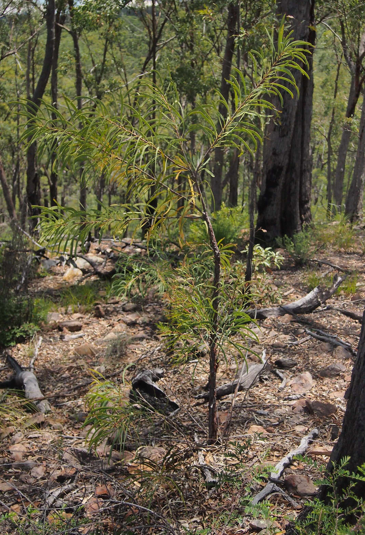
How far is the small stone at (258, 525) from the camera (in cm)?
203.1
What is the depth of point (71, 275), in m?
7.047
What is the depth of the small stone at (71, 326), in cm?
532.8
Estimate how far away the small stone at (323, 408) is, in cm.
300.4
